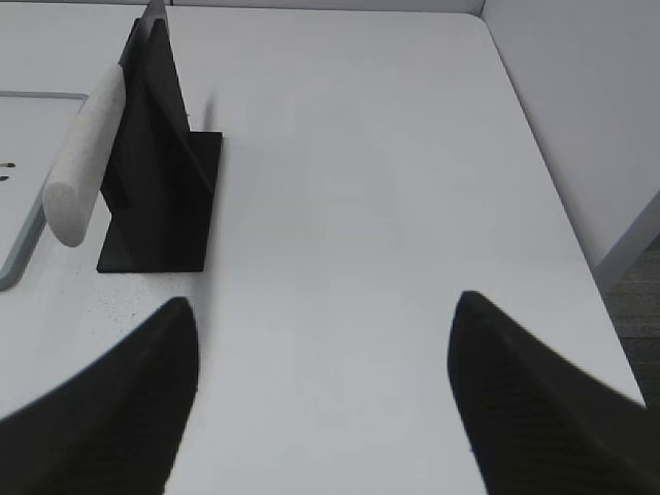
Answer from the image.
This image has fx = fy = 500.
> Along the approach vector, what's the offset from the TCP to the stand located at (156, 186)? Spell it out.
Ten inches
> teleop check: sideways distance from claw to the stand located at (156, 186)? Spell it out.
Left by five inches
